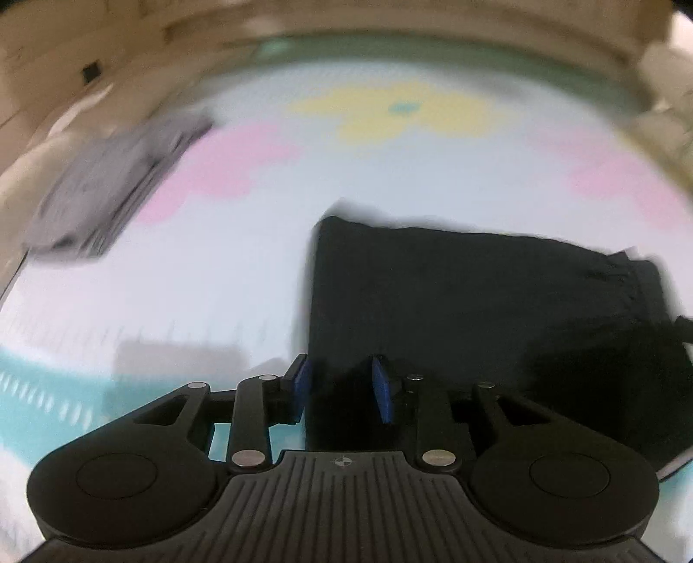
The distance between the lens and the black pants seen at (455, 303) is 18 centimetres.
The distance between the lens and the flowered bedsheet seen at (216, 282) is 22 centimetres.
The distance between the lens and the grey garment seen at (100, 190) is 27 centimetres.
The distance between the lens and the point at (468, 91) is 48 centimetres.
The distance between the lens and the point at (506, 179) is 29 centimetres.
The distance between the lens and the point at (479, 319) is 18 centimetres.
